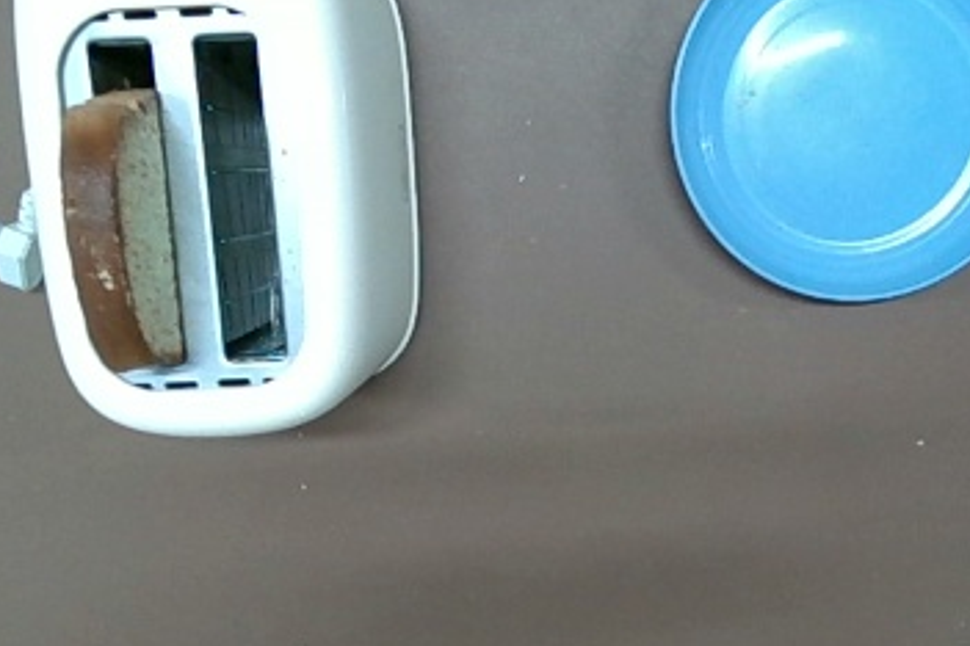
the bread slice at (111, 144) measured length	3.9 in
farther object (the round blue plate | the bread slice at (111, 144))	the round blue plate
